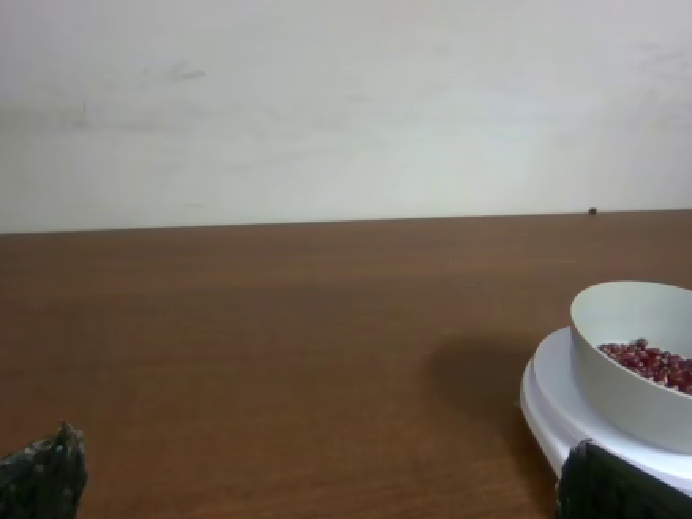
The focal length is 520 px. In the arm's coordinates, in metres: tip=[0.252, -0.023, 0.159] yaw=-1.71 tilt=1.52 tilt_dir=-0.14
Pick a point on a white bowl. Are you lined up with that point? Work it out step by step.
White bowl: at (686, 322)
Where the gripper would land, going straight down: below the picture
Gap right in the picture ~ 0.235 m
Gap up in the picture ~ 0.214 m
Picture right, in the arm's axes = (cos(yaw), sin(yaw)) = (cos(-1.71), sin(-1.71)) = (-0.139, -0.990)
Picture up, in the arm's axes = (-sin(yaw), cos(yaw)) = (0.990, -0.139)
Move = gap right * picture right + gap up * picture up = 0.235 * (-0.139, -0.990) + 0.214 * (0.990, -0.139) = (0.179, -0.262) m
Goal = tip + move = (0.252, -0.023) + (0.179, -0.262) = (0.431, -0.285) m
Length of the move = sqrt(0.179**2 + (-0.262)**2) = 0.317 m
Lined up (within 0.02 m)? 0.317 >= 0.02, so no
